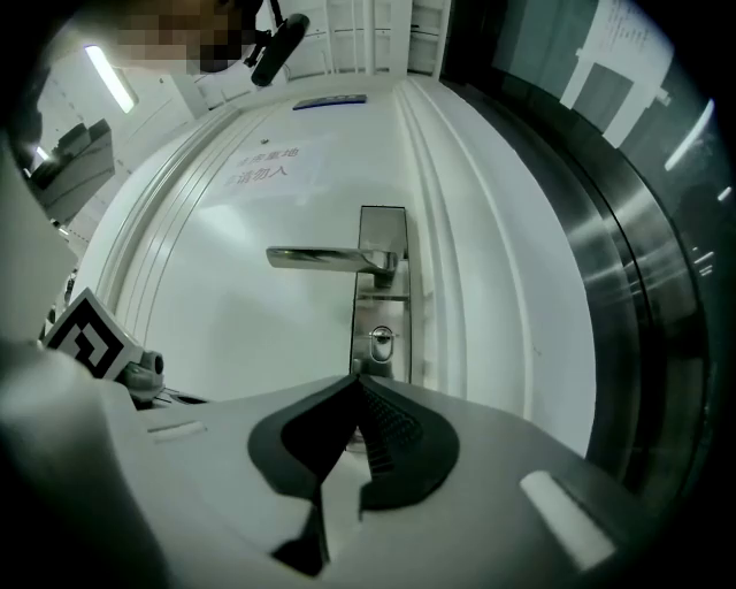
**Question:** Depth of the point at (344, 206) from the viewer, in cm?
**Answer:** Approx. 26.3 centimetres.

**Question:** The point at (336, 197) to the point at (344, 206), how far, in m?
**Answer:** Approx. 0.028 metres.

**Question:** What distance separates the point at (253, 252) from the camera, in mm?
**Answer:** Approx. 243 millimetres.

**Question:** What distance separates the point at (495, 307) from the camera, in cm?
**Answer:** Approx. 15.6 centimetres.

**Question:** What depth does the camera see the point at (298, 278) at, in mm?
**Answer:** Approx. 226 millimetres.

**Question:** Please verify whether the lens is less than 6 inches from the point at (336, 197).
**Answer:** Nope.

